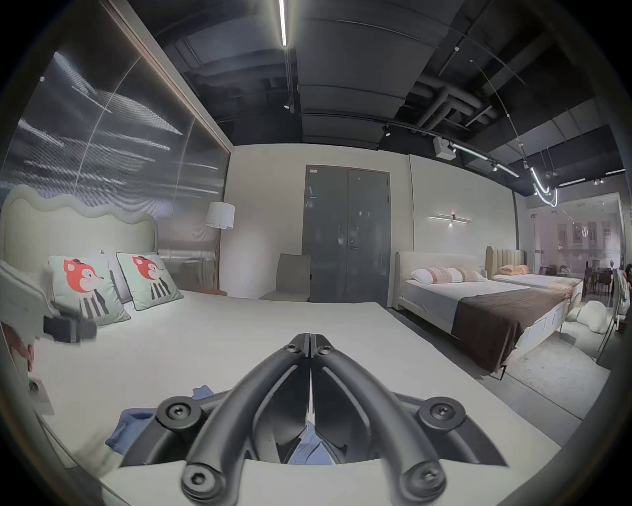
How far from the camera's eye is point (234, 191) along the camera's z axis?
2.861 m

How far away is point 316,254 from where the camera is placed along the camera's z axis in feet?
9.584

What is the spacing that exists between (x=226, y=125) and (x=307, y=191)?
88.22 inches

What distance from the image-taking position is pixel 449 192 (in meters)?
2.985

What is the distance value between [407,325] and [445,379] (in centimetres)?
201.3

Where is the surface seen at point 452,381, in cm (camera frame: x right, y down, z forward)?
(40.9, 38.3, 37.7)

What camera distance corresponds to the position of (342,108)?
2.013m

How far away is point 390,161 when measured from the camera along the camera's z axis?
117.33 inches

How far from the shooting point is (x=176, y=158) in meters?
1.562

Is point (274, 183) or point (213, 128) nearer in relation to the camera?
point (213, 128)

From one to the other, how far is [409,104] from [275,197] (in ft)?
10.076

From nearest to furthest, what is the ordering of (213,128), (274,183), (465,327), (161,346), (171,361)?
(171,361), (161,346), (465,327), (213,128), (274,183)

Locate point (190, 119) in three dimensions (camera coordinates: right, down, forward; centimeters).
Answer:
(-155.0, -164.9, 159.3)

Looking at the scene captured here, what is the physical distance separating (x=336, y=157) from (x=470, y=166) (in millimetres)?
3106

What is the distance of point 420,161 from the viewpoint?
9.749 ft

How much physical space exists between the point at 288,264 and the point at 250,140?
2.482 meters

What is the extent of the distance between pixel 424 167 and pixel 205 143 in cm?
373.7

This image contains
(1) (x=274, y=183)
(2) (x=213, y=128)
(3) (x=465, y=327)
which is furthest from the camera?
(1) (x=274, y=183)

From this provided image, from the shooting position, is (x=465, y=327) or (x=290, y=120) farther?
(x=290, y=120)

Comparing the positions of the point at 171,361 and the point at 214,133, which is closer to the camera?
the point at 171,361

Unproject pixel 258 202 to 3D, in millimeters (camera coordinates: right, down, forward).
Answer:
(-924, -811, 2874)

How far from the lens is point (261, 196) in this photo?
2879 mm

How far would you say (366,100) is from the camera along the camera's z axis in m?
1.801
